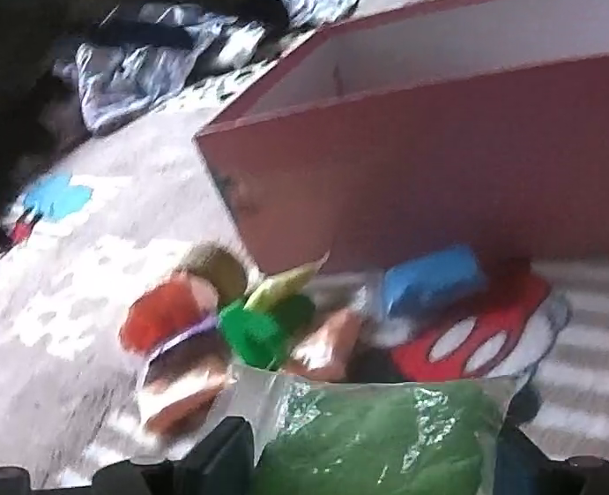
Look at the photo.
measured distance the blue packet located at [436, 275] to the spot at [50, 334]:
31.4 cm.
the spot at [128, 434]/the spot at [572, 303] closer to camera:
The spot at [572, 303].
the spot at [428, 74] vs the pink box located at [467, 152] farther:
The spot at [428, 74].
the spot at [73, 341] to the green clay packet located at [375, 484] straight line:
39.0 cm.
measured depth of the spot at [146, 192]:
65.8 cm.
